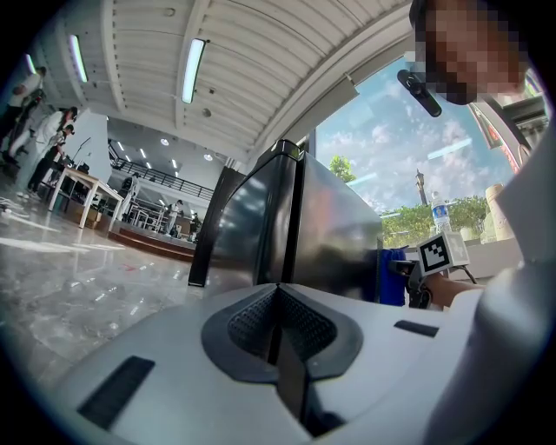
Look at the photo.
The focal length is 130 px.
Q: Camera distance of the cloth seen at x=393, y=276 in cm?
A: Approx. 25.9 cm.
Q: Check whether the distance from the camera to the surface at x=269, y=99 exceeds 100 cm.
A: Yep.
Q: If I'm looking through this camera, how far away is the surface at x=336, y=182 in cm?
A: Approx. 21.2 cm.
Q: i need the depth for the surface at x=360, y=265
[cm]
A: Approx. 21.2 cm.
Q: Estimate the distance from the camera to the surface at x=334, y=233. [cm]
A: Approx. 18.1 cm.
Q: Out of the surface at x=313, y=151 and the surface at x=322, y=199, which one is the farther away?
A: The surface at x=313, y=151.
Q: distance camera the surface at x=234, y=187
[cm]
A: Approx. 119.9 cm.
